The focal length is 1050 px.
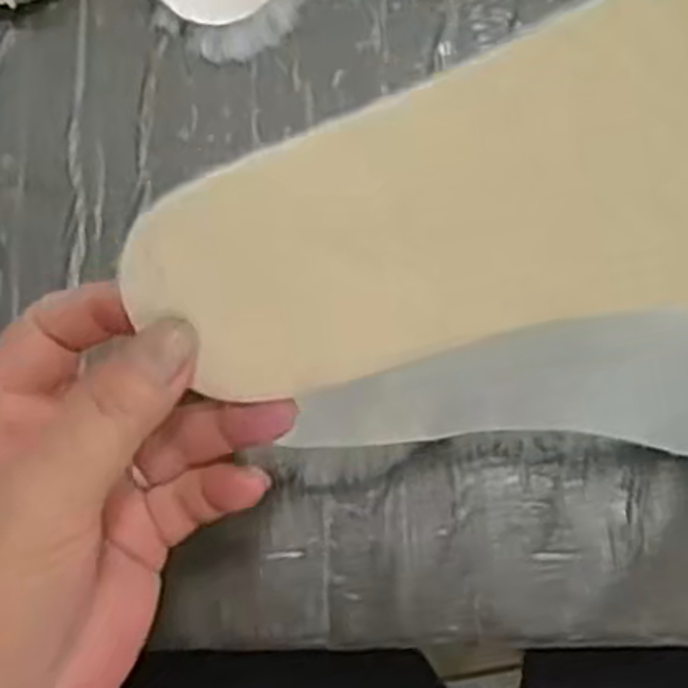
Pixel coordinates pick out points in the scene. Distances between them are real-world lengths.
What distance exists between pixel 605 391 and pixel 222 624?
16.4 centimetres

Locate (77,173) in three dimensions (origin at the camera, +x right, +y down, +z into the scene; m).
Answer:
(-0.109, -0.070, 0.427)

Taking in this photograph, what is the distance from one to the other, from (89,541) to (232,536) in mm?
130

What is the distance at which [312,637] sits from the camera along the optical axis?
38.9 centimetres

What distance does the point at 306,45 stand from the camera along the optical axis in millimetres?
421

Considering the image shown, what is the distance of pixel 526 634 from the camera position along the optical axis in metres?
0.385

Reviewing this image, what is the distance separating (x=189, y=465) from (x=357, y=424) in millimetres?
88

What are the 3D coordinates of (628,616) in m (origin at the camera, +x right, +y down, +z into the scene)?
(0.104, 0.098, 0.387)

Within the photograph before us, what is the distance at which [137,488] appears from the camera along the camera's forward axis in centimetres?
31.4

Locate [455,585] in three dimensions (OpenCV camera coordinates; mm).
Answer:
(41, 87, 389)

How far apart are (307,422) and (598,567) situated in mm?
118

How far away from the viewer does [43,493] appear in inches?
10.24

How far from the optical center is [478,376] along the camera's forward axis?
14.98 inches

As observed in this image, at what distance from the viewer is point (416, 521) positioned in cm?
39.2

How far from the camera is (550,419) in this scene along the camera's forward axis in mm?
379

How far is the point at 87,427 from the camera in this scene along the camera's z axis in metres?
0.266
